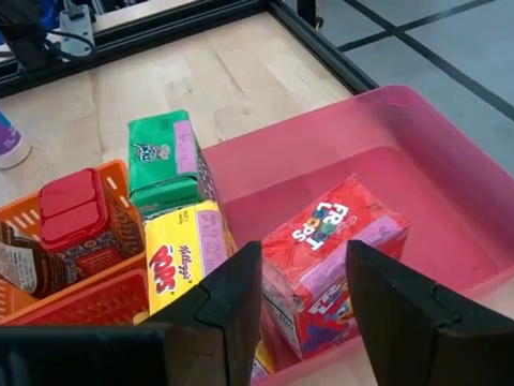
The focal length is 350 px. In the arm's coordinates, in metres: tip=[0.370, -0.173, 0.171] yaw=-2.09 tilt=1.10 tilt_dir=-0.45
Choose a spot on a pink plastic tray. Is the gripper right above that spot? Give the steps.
Pink plastic tray: pixel (482, 204)
Where the gripper would land: (315, 356)
Error right in the image ≈ 0.139 m
Error up in the image ≈ 0.119 m
Image right, in the arm's axes = (cos(yaw), sin(yaw)) = (cos(-2.09), sin(-2.09)) = (-0.496, -0.868)
Image up, in the arm's axes = (-sin(yaw), cos(yaw)) = (0.868, -0.496)
Move = error right × image right + error up × image up = 0.139 × (-0.496, -0.868) + 0.119 × (0.868, -0.496) = (0.034, -0.180) m
Target = tip + move = (0.370, -0.173) + (0.034, -0.180) = (0.404, -0.353) m
Length of the move = √(0.034² + (-0.180)²) = 0.183 m
Lined up (within 0.02 m)? 0.183 ≥ 0.02, so no
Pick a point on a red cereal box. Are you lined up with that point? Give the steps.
Red cereal box: pixel (332, 257)
Where the gripper would land: (315, 356)
Error right in the image ≈ 0.011 m
Error up in the image ≈ 0.023 m
Image right, in the arm's axes = (cos(yaw), sin(yaw)) = (cos(-2.09), sin(-2.09)) = (-0.496, -0.868)
Image up, in the arm's axes = (-sin(yaw), cos(yaw)) = (0.868, -0.496)
Move = error right × image right + error up × image up = 0.011 × (-0.496, -0.868) + 0.023 × (0.868, -0.496) = (0.015, -0.021) m
Target = tip + move = (0.370, -0.173) + (0.015, -0.021) = (0.385, -0.194) m
Length of the move = √(0.015² + (-0.021)²) = 0.026 m
Lined up (within 0.02 m)? 0.026 ≥ 0.02, so no
